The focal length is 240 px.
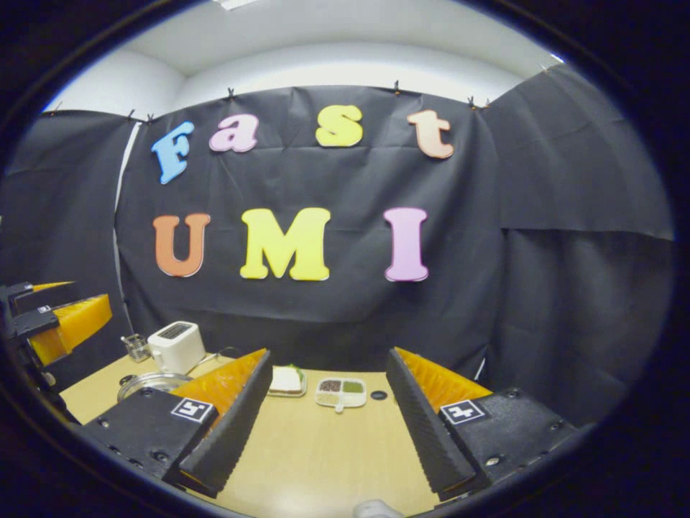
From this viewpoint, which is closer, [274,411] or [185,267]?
[274,411]

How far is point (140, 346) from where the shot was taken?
609mm

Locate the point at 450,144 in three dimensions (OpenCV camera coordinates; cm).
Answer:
(49.4, -59.8, 86.8)

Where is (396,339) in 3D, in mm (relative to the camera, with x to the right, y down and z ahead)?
(218, 376, 898)

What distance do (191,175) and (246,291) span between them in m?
0.658

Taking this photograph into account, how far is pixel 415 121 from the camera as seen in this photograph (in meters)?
0.870

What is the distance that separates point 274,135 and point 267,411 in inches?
47.58

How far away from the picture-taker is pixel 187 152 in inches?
32.48

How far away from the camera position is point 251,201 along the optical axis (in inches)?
34.82

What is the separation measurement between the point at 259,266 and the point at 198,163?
0.636m

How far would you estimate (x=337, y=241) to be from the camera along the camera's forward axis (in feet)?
2.934

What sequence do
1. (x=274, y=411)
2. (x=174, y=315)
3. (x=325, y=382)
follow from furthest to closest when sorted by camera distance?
(x=174, y=315)
(x=325, y=382)
(x=274, y=411)

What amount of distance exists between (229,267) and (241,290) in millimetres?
115

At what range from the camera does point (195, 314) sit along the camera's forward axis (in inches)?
33.52

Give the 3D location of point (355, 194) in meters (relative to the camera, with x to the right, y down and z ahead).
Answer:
(0.044, -0.290, 0.890)

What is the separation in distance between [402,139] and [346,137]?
0.247 metres

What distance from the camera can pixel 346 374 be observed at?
73.3cm

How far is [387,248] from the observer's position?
0.889 meters

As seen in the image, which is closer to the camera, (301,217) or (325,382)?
(325,382)

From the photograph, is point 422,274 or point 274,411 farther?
point 422,274

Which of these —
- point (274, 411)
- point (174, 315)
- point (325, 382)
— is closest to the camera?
point (274, 411)

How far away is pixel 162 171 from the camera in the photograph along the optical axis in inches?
32.12

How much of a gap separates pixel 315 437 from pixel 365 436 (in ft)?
0.420
